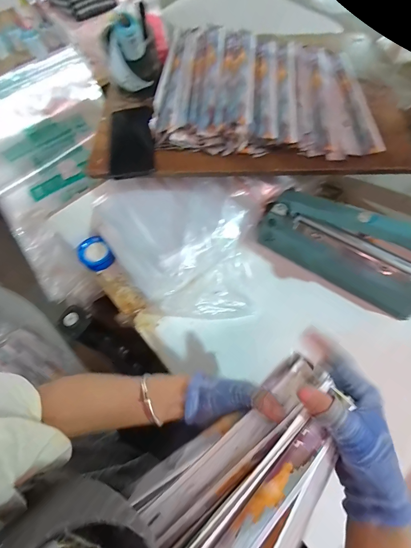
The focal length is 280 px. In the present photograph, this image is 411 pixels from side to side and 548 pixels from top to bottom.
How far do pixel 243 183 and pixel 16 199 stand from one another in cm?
69.6

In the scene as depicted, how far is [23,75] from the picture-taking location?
78.3cm

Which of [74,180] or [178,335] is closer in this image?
[178,335]

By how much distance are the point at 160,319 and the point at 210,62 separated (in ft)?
1.613

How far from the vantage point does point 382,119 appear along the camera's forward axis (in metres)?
0.511

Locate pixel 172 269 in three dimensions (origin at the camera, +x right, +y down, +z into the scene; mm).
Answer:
(-54, -7, 467)

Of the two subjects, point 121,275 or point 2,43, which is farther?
point 2,43

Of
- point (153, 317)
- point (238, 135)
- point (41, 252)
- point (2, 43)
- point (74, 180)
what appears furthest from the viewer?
point (2, 43)

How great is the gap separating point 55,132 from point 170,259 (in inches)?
27.61

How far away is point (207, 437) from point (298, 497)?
0.323ft

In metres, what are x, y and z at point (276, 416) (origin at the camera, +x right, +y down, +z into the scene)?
(0.065, 0.131, 0.260)

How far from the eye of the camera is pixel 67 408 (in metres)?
0.317

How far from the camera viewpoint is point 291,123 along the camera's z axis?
1.560ft

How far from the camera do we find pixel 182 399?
0.320m

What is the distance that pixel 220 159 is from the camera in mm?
491

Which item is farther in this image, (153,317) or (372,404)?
(153,317)

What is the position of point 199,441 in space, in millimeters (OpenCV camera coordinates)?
(-6, 177, 296)

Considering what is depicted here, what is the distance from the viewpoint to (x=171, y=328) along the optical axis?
51.0 centimetres

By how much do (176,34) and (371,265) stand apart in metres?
0.619

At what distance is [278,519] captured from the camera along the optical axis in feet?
0.752

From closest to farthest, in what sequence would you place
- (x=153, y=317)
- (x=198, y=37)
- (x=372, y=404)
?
(x=372, y=404)
(x=153, y=317)
(x=198, y=37)

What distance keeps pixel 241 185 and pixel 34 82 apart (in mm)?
720

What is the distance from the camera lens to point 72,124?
0.893 m
